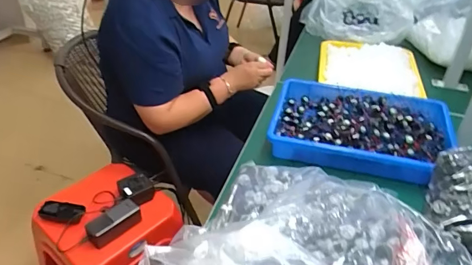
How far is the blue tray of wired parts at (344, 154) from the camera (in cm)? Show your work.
Opposite edges: (273, 112), (456, 146)
Actual size: about 40.0 cm
Apparent size = sqrt((456 - 273)^2 + (146 - 112)^2) = 186 px
Focal length: about 410 px
Distance from the camera = focal length * actual size / apparent size = 410 * 40.0 / 186 = 88.2 cm
